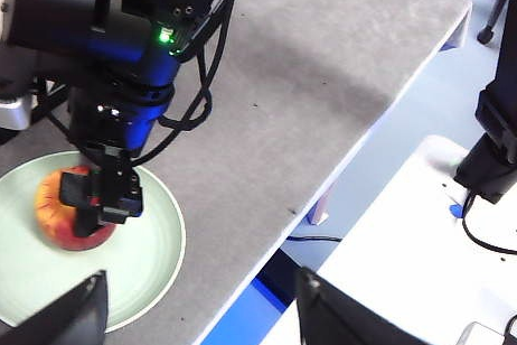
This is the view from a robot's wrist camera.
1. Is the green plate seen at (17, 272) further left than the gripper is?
Yep.
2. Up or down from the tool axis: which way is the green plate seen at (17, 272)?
It's down.
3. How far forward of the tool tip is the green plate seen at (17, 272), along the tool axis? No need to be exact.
The green plate seen at (17, 272): 29 centimetres.
